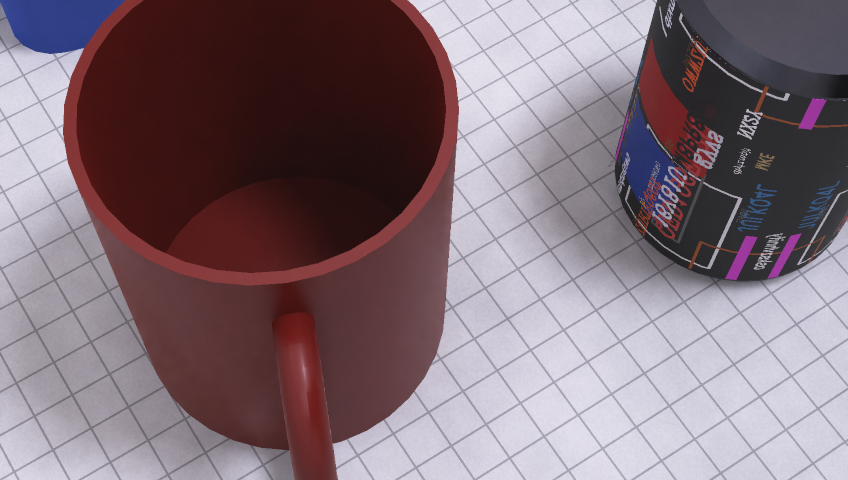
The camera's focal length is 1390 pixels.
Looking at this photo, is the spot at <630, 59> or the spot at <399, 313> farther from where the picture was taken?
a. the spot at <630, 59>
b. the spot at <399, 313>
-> a. the spot at <630, 59>
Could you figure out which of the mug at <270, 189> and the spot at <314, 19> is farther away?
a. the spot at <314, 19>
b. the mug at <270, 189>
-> b. the mug at <270, 189>
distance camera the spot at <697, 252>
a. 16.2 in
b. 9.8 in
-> a. 16.2 in
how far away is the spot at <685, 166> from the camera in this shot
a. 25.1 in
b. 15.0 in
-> b. 15.0 in
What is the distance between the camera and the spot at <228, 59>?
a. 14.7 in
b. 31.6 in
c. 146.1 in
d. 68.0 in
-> a. 14.7 in
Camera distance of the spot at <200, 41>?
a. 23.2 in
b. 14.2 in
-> b. 14.2 in
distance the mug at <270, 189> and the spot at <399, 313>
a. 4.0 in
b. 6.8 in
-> a. 4.0 in
